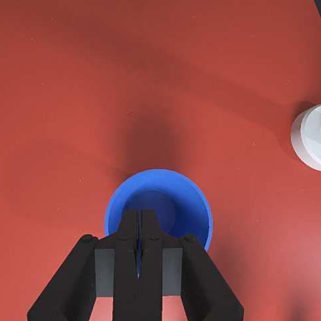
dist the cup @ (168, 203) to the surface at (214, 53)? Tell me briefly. Approximately 22.1 cm.
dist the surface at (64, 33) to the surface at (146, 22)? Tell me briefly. Approximately 11.7 cm.
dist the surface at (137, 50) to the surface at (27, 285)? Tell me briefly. Approximately 32.2 cm.
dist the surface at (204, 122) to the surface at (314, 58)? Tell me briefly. Approximately 20.2 cm.
